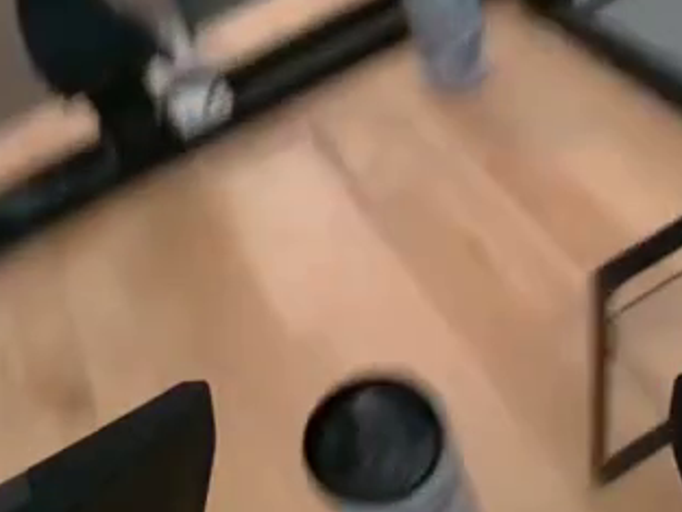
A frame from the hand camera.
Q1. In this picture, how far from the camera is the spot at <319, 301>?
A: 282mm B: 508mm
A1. B

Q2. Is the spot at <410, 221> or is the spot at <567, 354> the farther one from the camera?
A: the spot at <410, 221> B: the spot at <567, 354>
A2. A

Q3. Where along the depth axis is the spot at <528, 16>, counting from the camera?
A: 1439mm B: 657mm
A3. B

